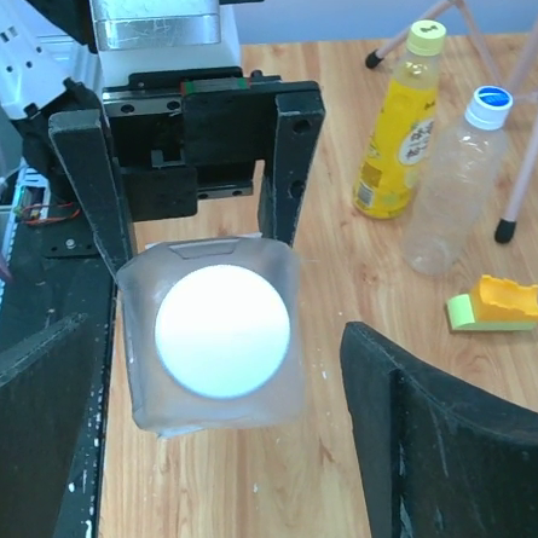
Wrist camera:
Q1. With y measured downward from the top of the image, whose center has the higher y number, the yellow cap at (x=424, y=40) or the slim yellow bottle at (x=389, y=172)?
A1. The slim yellow bottle.

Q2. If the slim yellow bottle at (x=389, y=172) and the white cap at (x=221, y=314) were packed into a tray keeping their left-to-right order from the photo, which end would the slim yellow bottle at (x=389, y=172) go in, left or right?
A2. Right.

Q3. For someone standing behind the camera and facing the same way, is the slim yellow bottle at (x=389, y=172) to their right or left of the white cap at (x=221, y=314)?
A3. Right.

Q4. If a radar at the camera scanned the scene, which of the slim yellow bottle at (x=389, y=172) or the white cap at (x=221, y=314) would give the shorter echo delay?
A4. The white cap.

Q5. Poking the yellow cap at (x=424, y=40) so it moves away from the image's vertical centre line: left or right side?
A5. Left.

